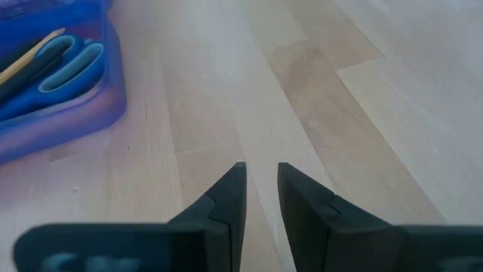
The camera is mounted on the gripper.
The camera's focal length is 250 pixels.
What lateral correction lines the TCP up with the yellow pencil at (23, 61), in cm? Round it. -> 19 left
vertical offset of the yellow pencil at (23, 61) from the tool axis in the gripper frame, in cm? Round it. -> 4 up
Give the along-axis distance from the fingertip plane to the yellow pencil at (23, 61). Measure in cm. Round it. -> 12
